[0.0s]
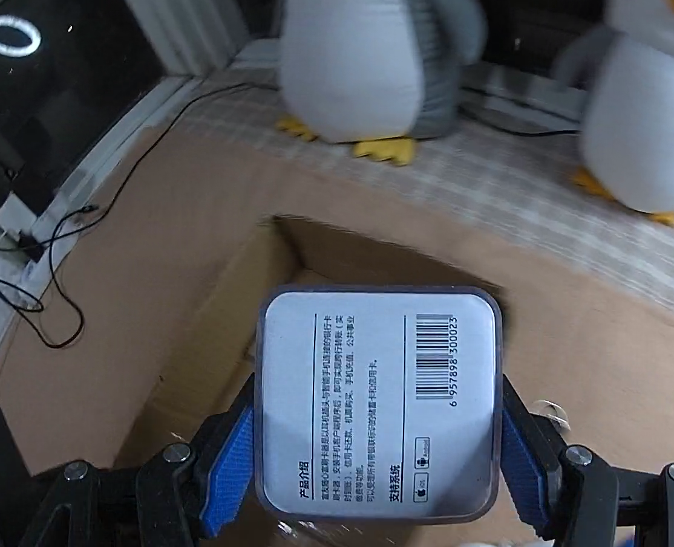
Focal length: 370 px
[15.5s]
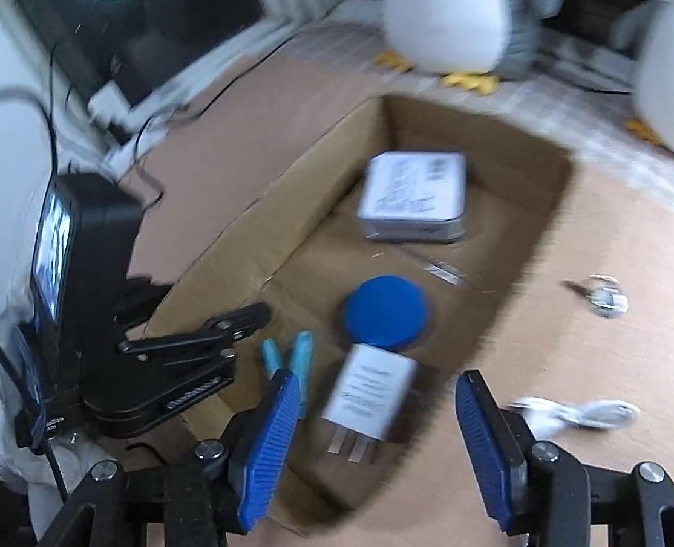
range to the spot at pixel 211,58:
54 cm.
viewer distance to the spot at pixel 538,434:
17 cm.
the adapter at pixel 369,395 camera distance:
19 cm.
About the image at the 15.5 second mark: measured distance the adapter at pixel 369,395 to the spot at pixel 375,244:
12 cm.
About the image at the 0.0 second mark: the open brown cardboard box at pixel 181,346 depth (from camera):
21 cm.
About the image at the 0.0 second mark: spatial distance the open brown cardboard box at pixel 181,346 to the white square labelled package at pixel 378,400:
16 cm.
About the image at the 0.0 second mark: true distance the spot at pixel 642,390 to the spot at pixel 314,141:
37 cm.
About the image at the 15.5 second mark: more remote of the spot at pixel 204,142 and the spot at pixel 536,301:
The spot at pixel 204,142.
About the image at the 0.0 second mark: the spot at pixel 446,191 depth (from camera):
30 cm.
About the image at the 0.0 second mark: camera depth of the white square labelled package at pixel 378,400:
10 cm.
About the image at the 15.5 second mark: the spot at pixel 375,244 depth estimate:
27 cm.
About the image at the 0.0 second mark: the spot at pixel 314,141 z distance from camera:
37 cm.
